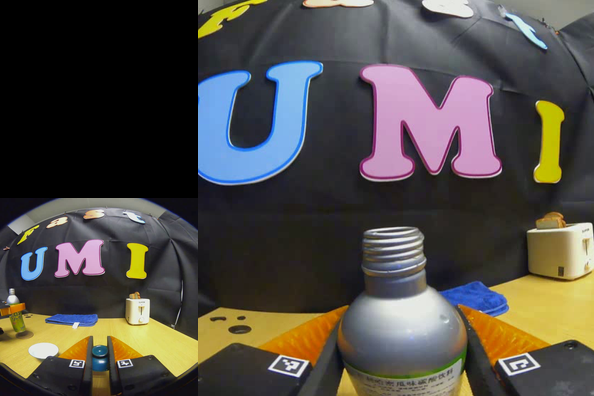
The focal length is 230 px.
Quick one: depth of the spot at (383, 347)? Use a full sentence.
Seen from the camera, the spot at (383, 347) lies at a depth of 7.7 cm.
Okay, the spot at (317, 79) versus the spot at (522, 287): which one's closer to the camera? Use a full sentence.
The spot at (317, 79) and the spot at (522, 287) differ in depth, and the closer of them is the spot at (317, 79).
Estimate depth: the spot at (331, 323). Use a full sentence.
The image puts the spot at (331, 323) at a depth of 10.7 cm.
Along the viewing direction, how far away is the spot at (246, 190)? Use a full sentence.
The camera is separated from the spot at (246, 190) by 32.5 cm.
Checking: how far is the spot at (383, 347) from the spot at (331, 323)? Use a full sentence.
The estimated distance from the spot at (331, 323) to the spot at (383, 347) is 4.5 cm.
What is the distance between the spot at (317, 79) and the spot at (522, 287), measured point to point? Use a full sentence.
The real-world distance between the spot at (317, 79) and the spot at (522, 287) is approximately 63.3 cm.
